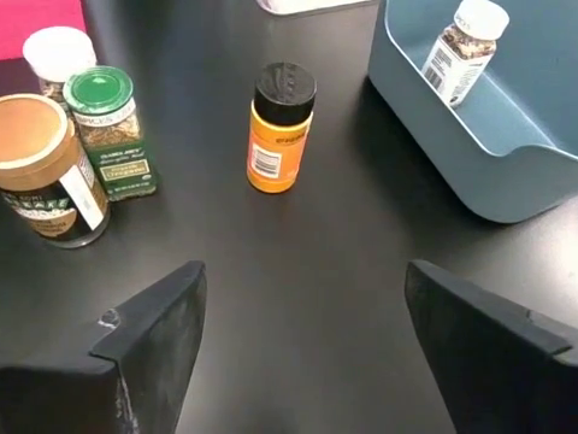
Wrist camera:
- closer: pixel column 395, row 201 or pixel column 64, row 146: pixel column 64, row 146
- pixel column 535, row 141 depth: 43.4 cm
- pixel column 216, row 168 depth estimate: 36.8 cm
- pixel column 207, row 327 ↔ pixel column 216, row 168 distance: 14.9 cm
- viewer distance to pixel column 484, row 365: 7.5 cm
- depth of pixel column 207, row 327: 29.5 cm
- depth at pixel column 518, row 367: 6.7 cm
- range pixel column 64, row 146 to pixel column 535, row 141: 45.6 cm
